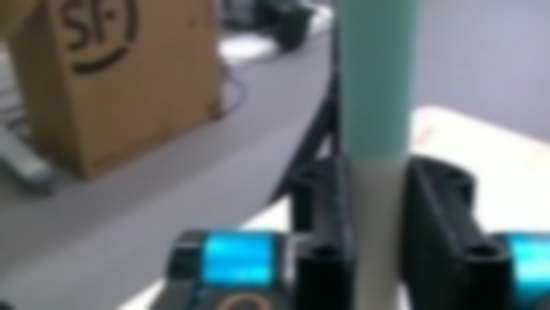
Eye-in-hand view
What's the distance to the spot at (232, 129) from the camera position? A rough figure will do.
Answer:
7 feet
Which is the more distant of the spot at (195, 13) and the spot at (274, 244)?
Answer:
the spot at (195, 13)
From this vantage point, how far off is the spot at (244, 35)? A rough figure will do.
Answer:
9 feet
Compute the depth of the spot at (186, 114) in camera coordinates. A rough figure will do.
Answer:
7 feet
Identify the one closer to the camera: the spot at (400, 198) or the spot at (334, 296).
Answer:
the spot at (334, 296)
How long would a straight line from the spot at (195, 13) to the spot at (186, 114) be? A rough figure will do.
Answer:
1 foot
